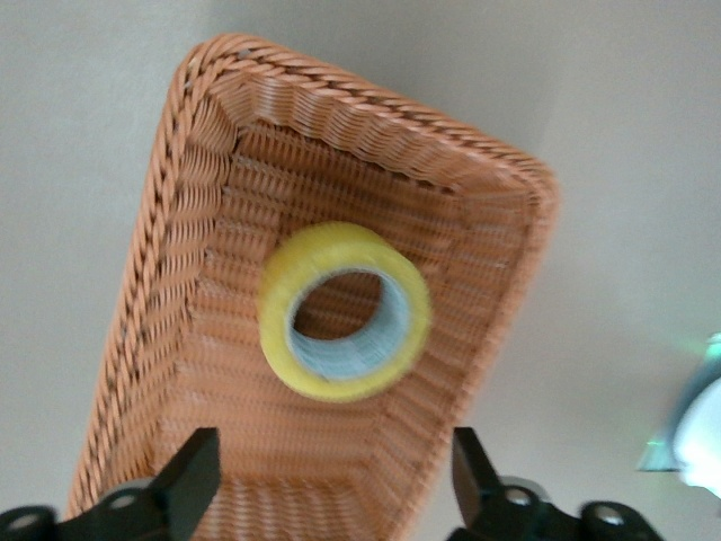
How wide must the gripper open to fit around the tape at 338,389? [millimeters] 110 mm
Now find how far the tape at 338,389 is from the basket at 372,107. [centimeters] 17.6 cm
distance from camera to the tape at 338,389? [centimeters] 29.0 cm
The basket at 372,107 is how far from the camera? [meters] 0.230 m
